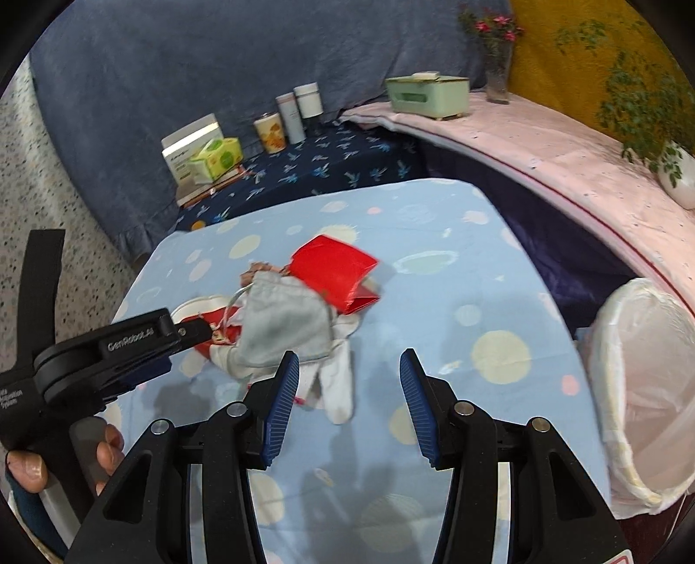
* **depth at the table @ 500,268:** 25.7 cm.
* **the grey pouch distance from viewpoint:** 21.5 cm.
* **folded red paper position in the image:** 335,270
